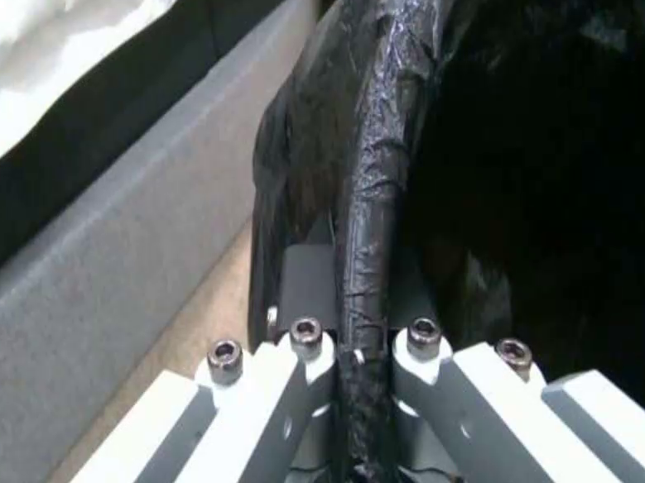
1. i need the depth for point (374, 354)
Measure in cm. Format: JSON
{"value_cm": 9}
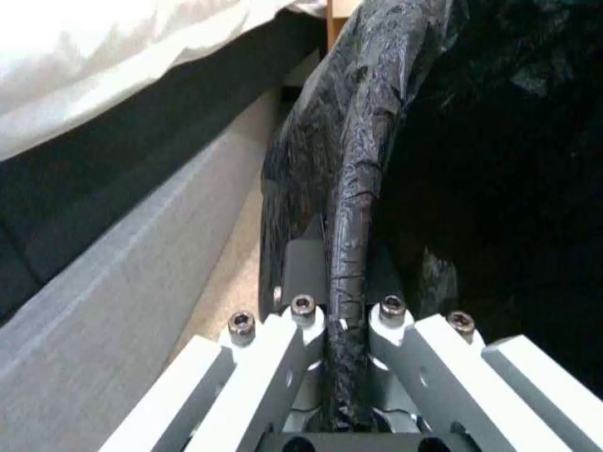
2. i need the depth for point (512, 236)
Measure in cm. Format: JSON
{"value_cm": 21}
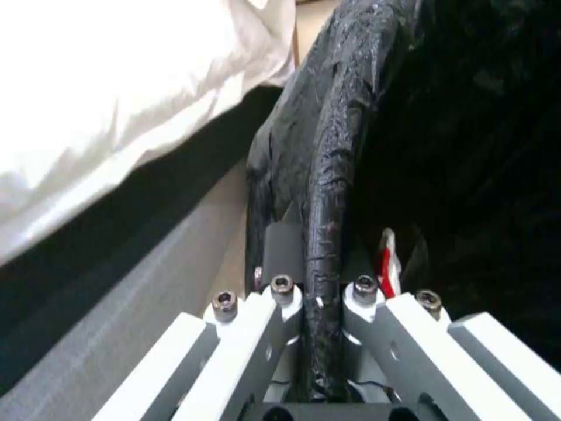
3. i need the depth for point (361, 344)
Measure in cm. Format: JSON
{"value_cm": 9}
